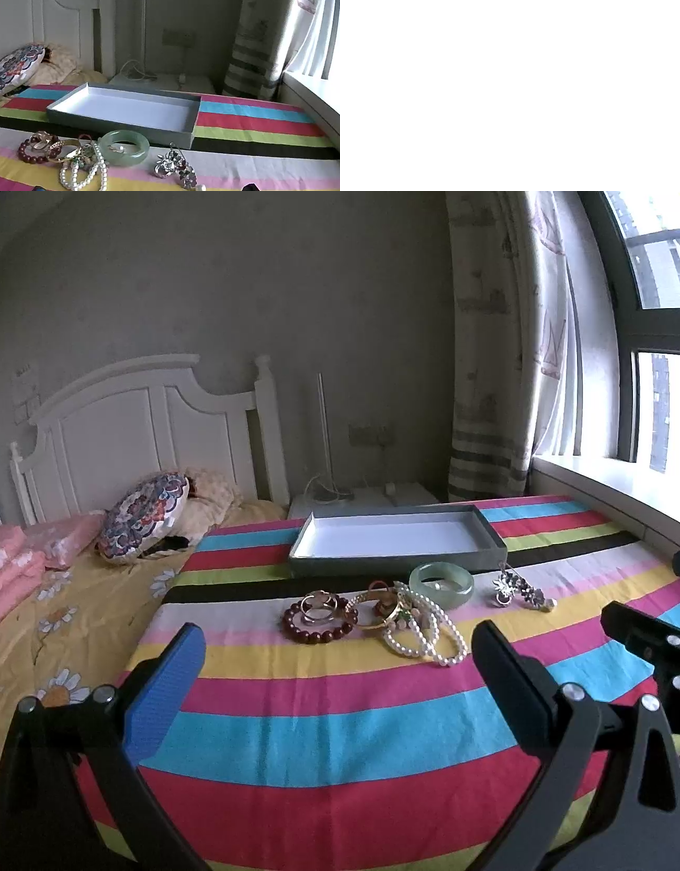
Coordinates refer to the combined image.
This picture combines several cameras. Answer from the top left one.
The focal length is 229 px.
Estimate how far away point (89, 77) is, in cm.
116.6
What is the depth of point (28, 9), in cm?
114.8
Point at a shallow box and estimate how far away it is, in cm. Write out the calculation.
Position in the image: (123, 111)
Edges: (57, 100), (194, 122)
Size in the image = √((194 - 57)² + (122 - 100)²) = 139 px
Physical size ≈ 29.3 cm
Distance = focal length · physical size / size in the image = 229 · 29.3 / 139 = 48.3 cm
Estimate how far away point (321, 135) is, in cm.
41.7
